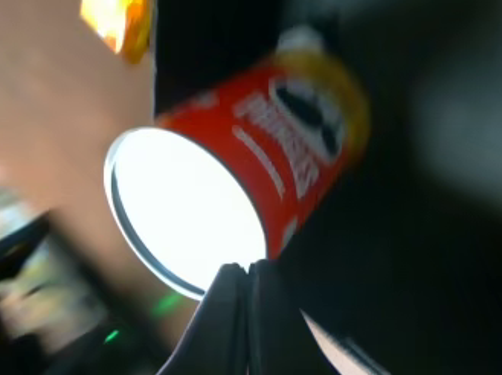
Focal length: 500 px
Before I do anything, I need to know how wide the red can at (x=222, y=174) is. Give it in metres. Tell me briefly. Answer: The red can at (x=222, y=174) is approximately 0.063 metres in width.
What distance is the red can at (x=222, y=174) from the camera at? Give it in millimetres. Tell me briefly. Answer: In this image, the depth of the red can at (x=222, y=174) is roughly 158 millimetres.
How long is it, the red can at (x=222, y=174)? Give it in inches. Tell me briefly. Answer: The longest side of the red can at (x=222, y=174) is approximately 4.7 inches.
